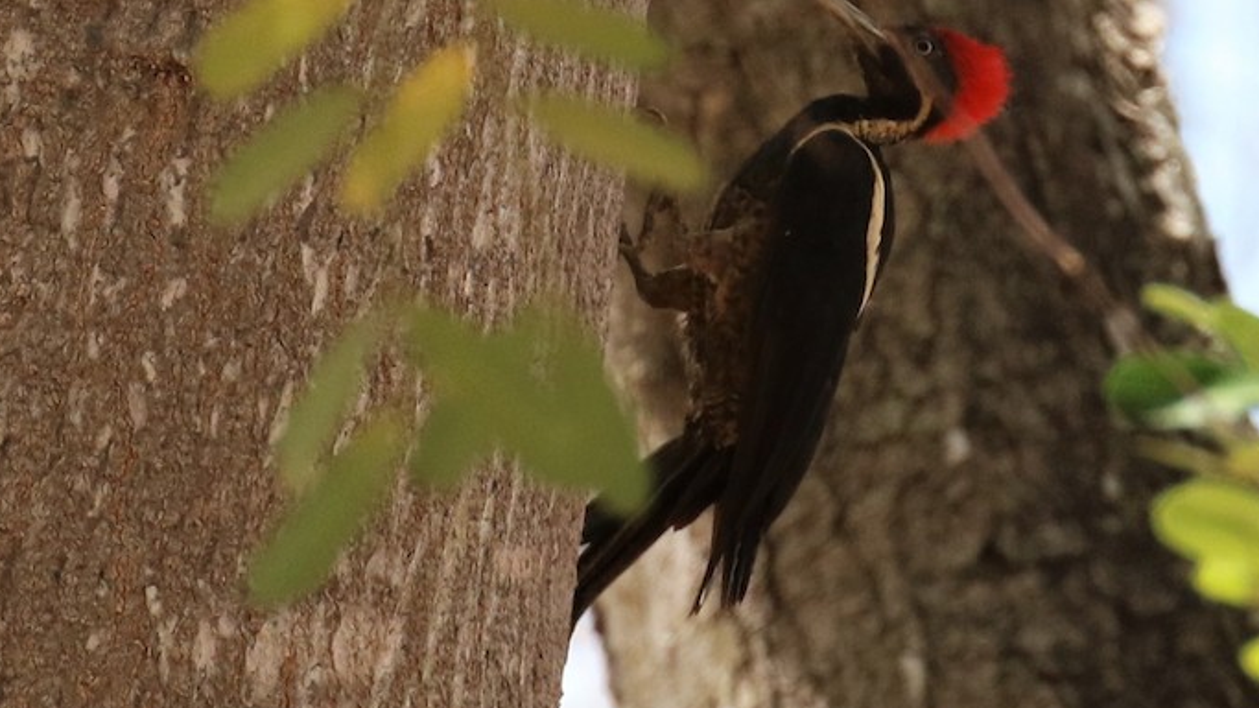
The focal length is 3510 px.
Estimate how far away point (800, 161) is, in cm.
144.7
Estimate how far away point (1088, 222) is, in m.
1.53
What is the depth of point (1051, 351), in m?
1.50
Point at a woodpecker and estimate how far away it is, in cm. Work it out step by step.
Pixel: (784, 295)
Opposite edges: (576, 622), (917, 30)
Span in the image = sqrt((917 - 576)^2 + (622 - 30)^2) = 683 px
Physical span: about 28.0 cm
Depth = focal length * physical span / span in the image = 3510 * 28.0 / 683 = 143.9 cm
